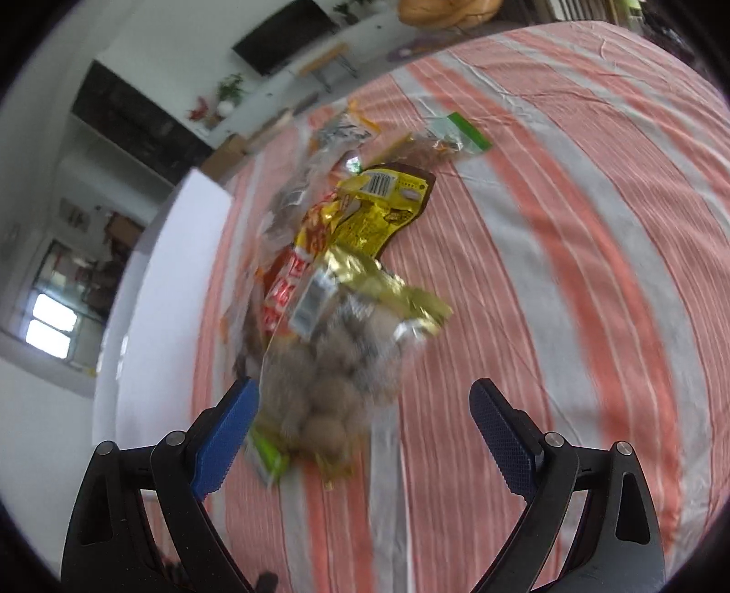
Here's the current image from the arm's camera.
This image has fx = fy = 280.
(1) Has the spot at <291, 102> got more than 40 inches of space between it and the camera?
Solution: Yes
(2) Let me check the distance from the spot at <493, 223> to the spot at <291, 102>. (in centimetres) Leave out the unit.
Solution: 276.5
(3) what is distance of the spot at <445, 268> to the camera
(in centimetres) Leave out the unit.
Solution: 17.1
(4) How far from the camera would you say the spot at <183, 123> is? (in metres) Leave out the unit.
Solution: 2.088
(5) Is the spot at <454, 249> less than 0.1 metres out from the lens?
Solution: No
